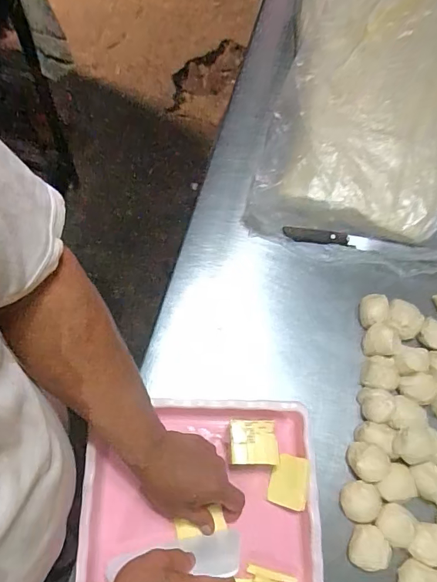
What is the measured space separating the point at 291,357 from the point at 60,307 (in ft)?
1.135

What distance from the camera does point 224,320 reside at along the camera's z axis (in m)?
0.586

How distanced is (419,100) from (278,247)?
303 mm

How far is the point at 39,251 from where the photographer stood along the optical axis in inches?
11.28

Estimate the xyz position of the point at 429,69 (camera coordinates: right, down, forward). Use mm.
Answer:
(320, -330, 719)

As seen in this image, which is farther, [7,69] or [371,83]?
[7,69]

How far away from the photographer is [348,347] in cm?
59.0

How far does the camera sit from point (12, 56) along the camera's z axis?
1.125 metres

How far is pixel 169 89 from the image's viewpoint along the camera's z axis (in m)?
2.009

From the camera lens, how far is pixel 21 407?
0.951ft

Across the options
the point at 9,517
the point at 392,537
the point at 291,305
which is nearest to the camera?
the point at 9,517

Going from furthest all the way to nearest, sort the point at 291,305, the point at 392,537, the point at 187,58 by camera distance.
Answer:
1. the point at 187,58
2. the point at 291,305
3. the point at 392,537

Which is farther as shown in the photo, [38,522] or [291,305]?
[291,305]

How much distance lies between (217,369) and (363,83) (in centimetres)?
49.1

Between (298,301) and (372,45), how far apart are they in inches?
17.15

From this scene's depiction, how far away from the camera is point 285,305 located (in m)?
0.604

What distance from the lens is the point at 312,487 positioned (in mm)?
486

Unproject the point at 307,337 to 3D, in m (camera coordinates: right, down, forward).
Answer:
(0.123, 0.069, 0.590)

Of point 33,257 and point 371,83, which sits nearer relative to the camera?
point 33,257

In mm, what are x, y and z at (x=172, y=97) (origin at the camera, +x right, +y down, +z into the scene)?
(-207, -836, 1995)

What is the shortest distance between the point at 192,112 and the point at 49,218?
1.731m

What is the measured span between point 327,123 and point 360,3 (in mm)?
247

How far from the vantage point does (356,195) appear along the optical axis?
620 millimetres
